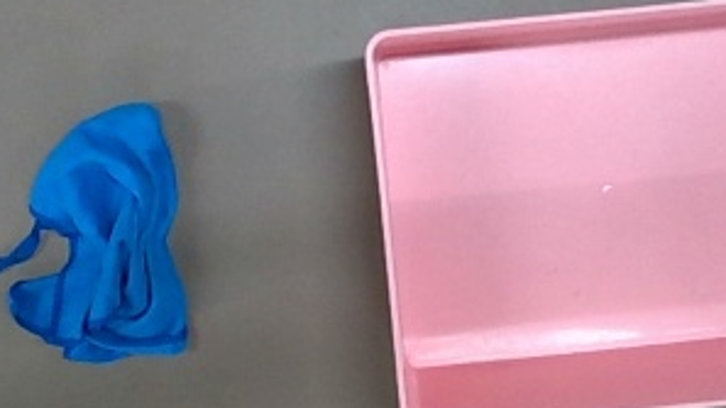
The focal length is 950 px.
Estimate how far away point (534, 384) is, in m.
0.617
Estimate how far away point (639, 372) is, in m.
0.618
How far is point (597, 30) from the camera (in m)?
0.632
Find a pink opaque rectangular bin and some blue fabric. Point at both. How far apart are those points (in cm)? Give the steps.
Pink opaque rectangular bin: pixel (656, 208), depth ≈ 64.5 cm
Blue fabric: pixel (113, 306), depth ≈ 61.9 cm
Difference across the image ≈ 37.0 cm
Depth difference = 64.5 - 61.9 = 2.6 cm
Straight-line distance = sqrt(difference across the image^2 + depth difference^2) = sqrt(37.0^2 + 2.6^2) = 37.1 cm
